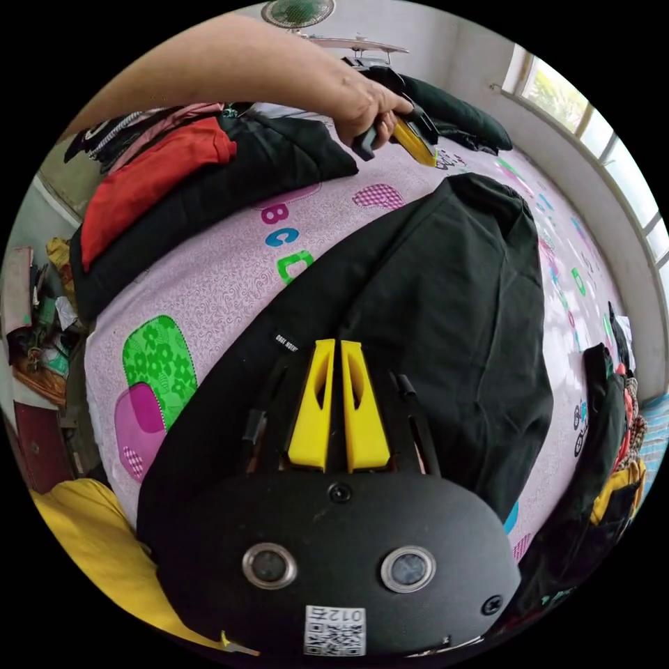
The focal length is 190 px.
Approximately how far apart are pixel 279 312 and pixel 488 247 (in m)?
0.314

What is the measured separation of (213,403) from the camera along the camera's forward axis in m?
0.165

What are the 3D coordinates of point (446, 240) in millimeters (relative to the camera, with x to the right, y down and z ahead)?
(151, -133, 218)

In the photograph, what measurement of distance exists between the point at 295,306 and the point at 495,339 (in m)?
0.241

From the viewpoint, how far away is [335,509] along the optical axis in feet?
0.130

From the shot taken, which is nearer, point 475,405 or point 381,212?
point 475,405

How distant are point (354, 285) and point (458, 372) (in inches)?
5.70

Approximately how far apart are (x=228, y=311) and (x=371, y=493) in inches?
8.21

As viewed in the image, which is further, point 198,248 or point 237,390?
point 198,248

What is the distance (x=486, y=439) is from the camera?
0.548ft

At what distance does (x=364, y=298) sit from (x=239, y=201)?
0.231 meters

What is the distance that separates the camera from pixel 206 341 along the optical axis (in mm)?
187

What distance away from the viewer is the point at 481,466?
16.0cm

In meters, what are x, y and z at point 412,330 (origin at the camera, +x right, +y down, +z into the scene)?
(0.081, -0.010, 0.191)

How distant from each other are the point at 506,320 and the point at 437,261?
125 mm

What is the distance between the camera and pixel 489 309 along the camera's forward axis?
0.663 ft

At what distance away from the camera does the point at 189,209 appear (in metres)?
0.197

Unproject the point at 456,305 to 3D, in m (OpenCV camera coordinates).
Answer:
(0.143, -0.040, 0.201)

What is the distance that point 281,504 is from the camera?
4.0 centimetres

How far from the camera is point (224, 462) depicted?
0.498 feet
